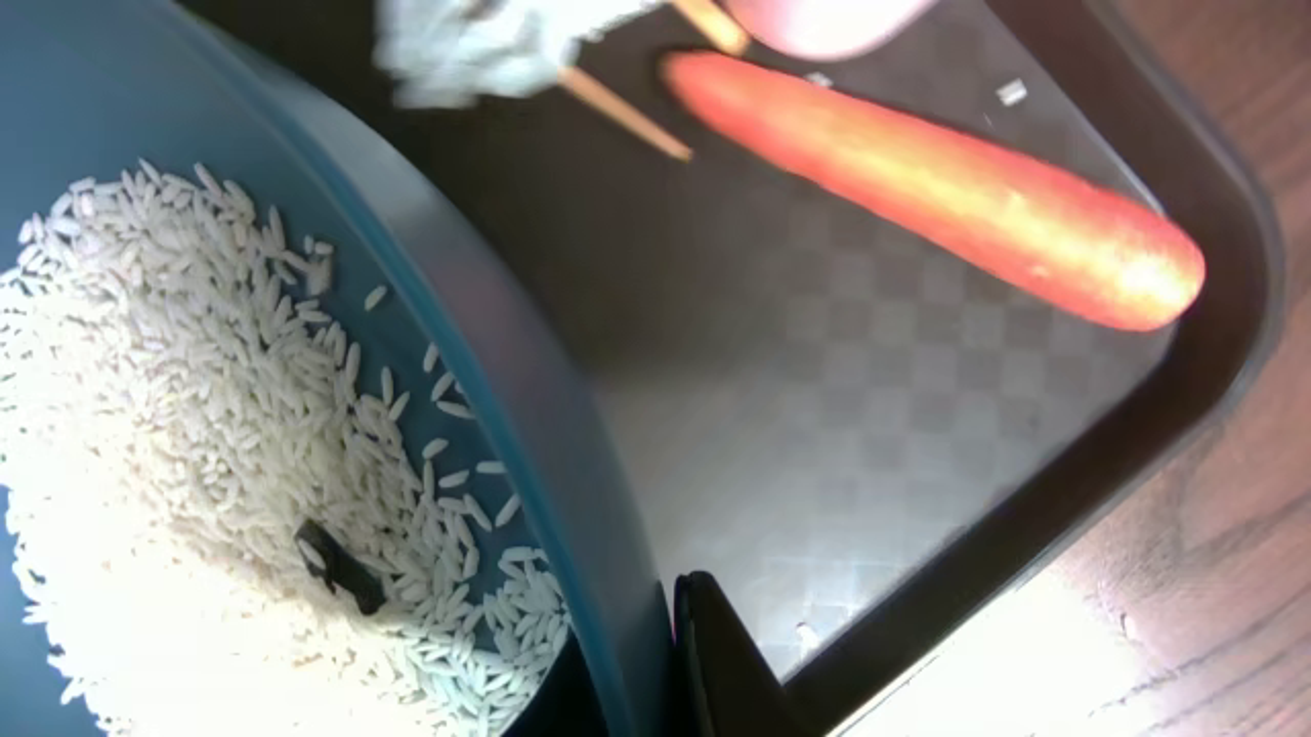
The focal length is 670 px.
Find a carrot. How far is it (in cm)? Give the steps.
Location: (1045, 228)
Edges: (664, 62), (1194, 297)
Size in the image = √((1194 − 664)² + (297 − 62)²) = 580 px
Actual size ≈ 14.1 cm
Depth = focal length × actual size / size in the image = 670 × 14.1 / 580 = 16.3 cm
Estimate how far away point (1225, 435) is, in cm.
18.5
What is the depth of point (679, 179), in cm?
18.1
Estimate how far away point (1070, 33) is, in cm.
17.5
